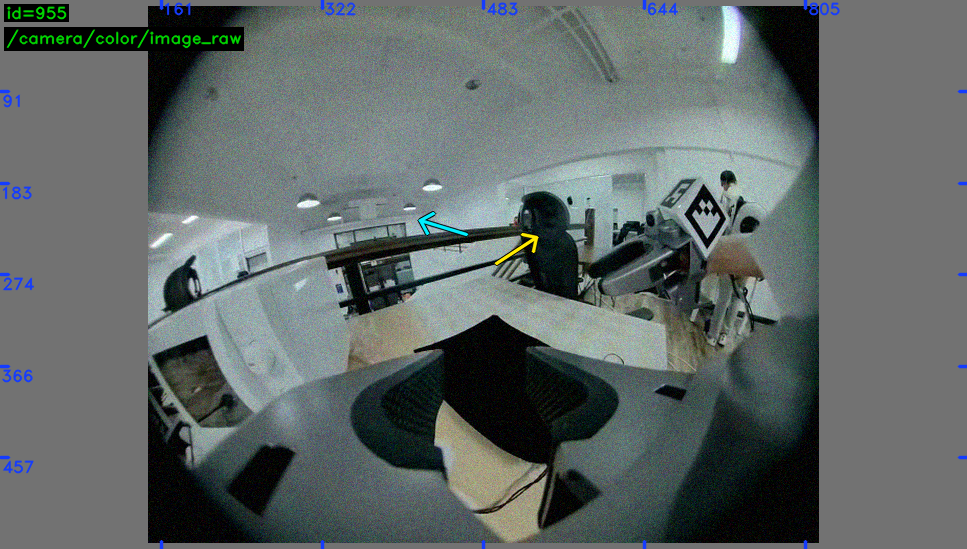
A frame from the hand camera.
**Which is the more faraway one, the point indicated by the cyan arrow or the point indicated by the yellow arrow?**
point indicated by the cyan arrow

